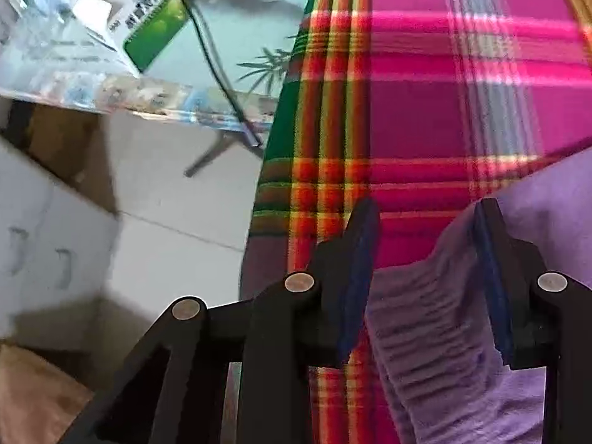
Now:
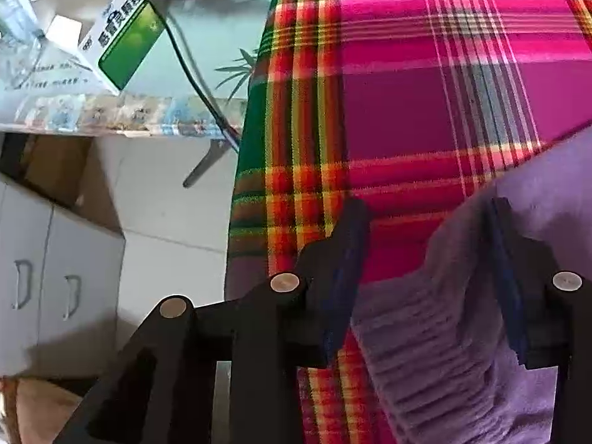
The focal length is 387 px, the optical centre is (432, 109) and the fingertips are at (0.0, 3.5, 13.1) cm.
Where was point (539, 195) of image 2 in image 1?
[538, 203]
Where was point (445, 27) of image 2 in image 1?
[465, 46]
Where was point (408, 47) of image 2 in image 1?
[430, 62]
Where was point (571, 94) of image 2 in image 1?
[575, 116]
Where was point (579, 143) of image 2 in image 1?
[579, 160]
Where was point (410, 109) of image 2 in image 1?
[428, 117]
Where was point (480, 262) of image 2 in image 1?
[479, 256]
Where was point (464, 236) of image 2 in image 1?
[465, 232]
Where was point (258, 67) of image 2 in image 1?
[291, 67]
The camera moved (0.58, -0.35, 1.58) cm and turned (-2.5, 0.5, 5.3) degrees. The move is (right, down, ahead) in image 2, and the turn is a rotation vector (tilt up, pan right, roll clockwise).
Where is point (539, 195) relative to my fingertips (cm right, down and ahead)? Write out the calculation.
In image 1: (538, 203)
Lens distortion: small
Corrected for the turn = (538, 203) rotated by (2.5, -0.5, -5.3) degrees = (541, 175)
Parallax in y = 175 − 195 = -20 px
Pixels from centre = 175 − 109 = 66 px
Depth = (focal length × move down − pixels from centre × move ahead) ÷ parallax = (387 × (-0.35) − 66 × 1.58) ÷ (-20) = (-135.45 − 104.28) ÷ (-20) = -239.73 ÷ (-20) = 12.0 cm
Right of the camera ≈ 3.5 cm
Down from the camera ≈ 2.8 cm
From the fingertips = (right, down, depth) − fingertips = (3.5, 2.8, 12.0) − (0.0, 3.5, 13.1) = (3.5, -0.7, -1.1) cm
Would the fingertips close on that exact spot? maybe
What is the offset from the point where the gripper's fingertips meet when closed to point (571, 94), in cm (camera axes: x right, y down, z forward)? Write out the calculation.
In image 1: (575, 116)
Lens distortion: small
Corrected for the turn = (575, 116) rotated by (2.5, -0.5, -5.3) degrees = (571, 86)
Parallax in y = 86 − 94 = -8 px, too small to triangulate
Depth by eye ≈ 15.6 cm
Right of the camera ≈ 5.9 cm
Down from the camera ≈ -0.6 cm
From the fingertips = (right, down, depth) − fingertips = (5.9, -0.6, 15.6) − (0.0, 3.5, 13.1) = (5.9, -4.1, 2.5) cm
Would the fingertips close on that exact spot? no
